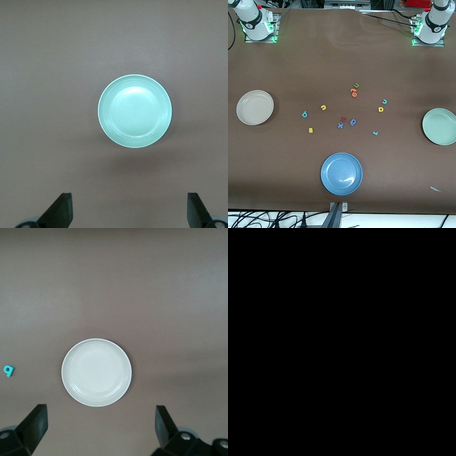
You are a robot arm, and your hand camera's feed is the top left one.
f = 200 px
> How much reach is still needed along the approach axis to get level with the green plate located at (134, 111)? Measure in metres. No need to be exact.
0.38
